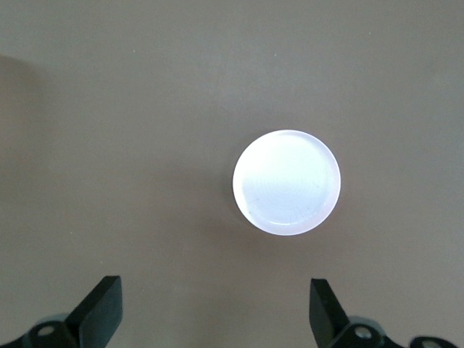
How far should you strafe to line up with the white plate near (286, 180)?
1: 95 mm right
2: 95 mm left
1
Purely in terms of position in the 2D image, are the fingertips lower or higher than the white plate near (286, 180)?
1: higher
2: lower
2
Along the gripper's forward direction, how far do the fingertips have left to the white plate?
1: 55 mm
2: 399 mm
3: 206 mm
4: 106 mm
2
